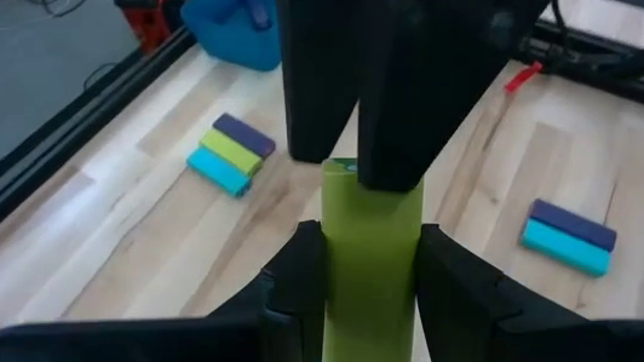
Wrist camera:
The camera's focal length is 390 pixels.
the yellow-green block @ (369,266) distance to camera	0.10 metres
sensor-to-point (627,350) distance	0.04 metres
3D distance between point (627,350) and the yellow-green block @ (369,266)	0.06 metres
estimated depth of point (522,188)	0.40 metres
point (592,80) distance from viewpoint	0.46 metres
